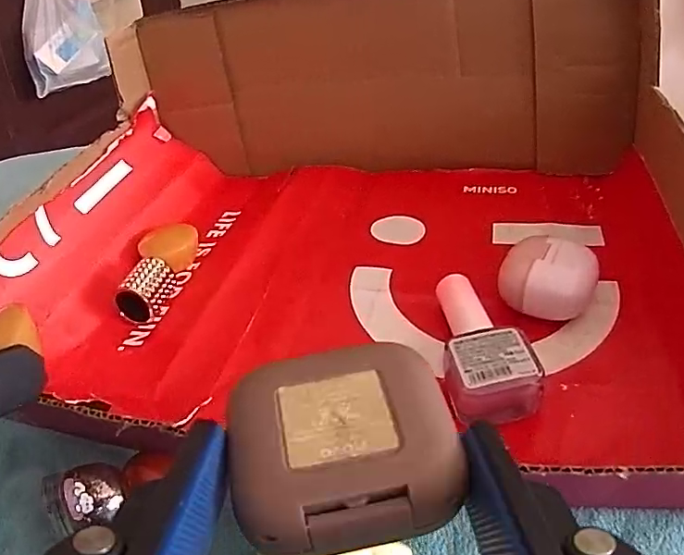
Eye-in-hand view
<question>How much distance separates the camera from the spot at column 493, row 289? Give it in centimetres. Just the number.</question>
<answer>27.7</answer>
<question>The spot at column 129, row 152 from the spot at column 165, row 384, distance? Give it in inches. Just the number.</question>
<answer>8.3</answer>
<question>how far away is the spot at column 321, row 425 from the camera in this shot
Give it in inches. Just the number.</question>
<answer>4.5</answer>
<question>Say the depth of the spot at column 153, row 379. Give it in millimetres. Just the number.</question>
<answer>251</answer>
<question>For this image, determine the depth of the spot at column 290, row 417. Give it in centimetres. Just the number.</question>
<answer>11.6</answer>
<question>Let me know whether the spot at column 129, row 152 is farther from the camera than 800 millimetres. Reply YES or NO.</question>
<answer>NO.</answer>
